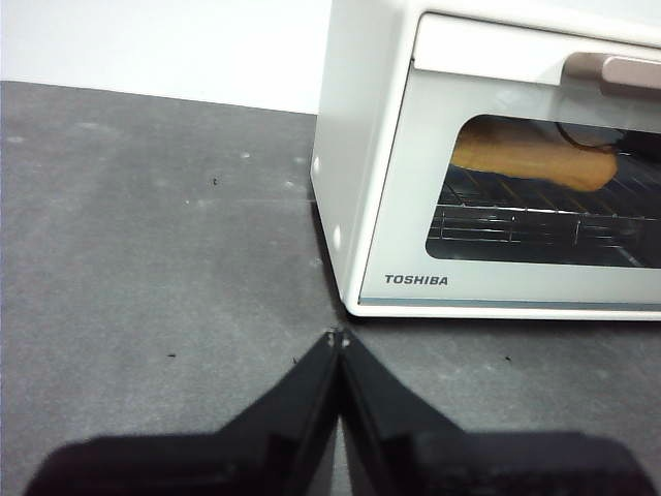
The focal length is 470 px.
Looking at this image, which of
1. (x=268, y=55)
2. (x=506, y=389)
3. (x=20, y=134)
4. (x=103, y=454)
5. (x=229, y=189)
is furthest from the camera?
(x=268, y=55)

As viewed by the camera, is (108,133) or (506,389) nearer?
(506,389)

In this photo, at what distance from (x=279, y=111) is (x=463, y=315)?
0.524 meters

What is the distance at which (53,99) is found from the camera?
0.624 m

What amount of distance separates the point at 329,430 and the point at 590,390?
0.263 m

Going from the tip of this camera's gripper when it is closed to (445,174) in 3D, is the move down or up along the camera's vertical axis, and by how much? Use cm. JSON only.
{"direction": "up", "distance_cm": 6.9}

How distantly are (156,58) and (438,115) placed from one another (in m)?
0.579

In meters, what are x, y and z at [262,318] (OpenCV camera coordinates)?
(-0.051, 0.048, 0.319)

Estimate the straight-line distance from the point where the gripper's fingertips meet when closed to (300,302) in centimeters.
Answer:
21.8

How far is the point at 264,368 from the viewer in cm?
28.2

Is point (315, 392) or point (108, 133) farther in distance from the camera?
point (108, 133)

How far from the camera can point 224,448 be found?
5.5 cm

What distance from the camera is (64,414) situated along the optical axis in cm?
23.7

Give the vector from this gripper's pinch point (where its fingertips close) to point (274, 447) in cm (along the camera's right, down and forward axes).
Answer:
(-0.9, -0.5, -6.5)

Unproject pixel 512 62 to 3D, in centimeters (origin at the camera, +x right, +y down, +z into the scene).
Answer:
(8.1, -8.6, 21.8)

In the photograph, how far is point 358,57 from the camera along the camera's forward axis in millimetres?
275

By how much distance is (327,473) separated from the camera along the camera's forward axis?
10.2cm

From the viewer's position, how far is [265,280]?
1.165ft

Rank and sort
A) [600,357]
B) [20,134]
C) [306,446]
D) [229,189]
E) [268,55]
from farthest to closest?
[268,55] → [20,134] → [229,189] → [600,357] → [306,446]

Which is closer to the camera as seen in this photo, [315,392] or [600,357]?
[315,392]

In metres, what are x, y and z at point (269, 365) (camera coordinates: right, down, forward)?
(-0.042, 0.071, 0.284)

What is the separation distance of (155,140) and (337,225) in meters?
0.339

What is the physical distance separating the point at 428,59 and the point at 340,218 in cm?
12.6

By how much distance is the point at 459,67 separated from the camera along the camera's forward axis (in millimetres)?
216

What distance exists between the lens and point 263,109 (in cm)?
72.4

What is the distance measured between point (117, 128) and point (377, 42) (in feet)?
1.447

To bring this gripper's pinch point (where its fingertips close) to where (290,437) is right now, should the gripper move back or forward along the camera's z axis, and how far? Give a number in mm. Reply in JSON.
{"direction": "back", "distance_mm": 50}
